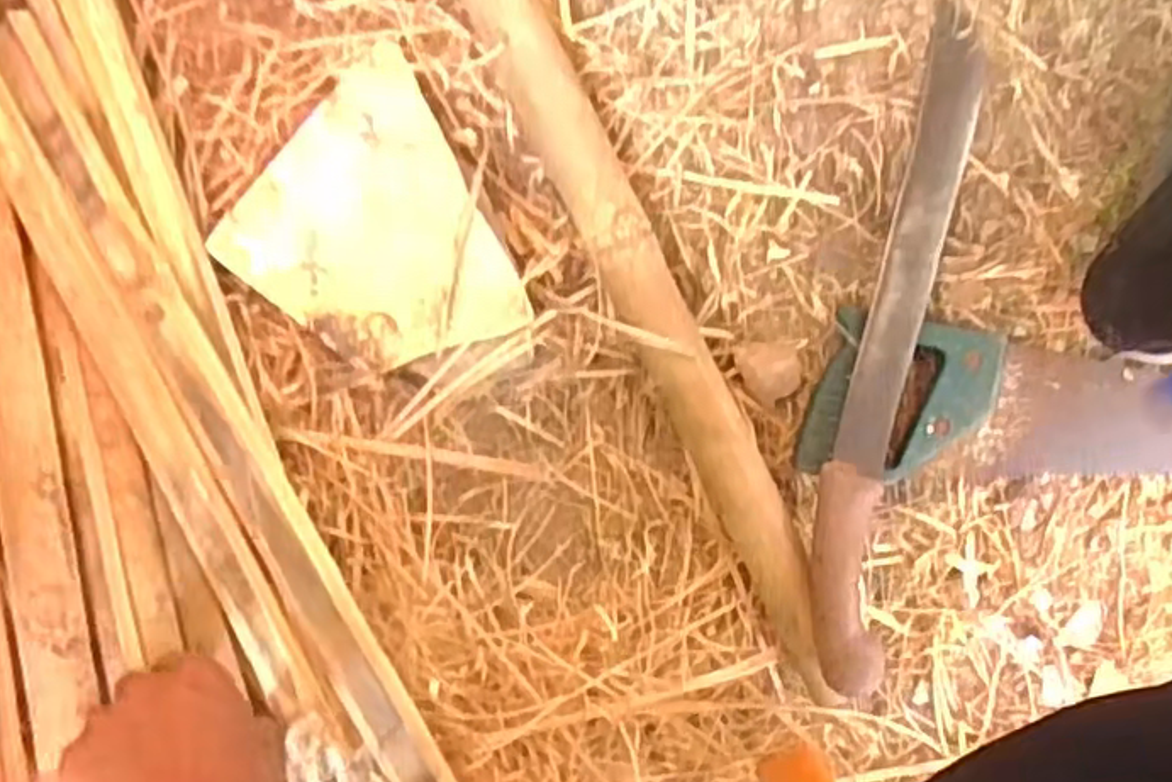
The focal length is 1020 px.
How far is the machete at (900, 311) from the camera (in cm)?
60.1
